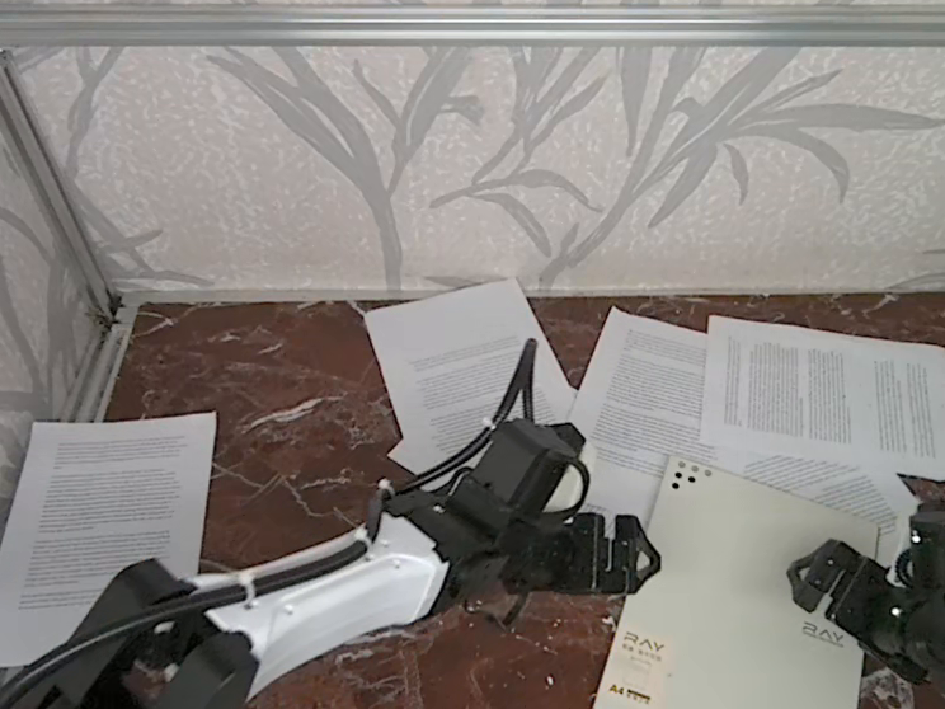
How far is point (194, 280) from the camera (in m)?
1.254
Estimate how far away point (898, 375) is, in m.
1.163
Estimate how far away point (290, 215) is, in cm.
117.6
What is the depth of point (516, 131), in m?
1.091
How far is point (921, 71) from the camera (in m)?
1.040
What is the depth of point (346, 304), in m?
1.235
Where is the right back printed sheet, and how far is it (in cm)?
(885, 404), 113.8 cm
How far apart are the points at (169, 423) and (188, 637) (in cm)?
65.5
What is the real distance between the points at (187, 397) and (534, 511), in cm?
59.0
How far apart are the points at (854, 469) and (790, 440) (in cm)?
7.7
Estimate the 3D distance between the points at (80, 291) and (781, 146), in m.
0.908
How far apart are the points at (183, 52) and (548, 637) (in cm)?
72.5
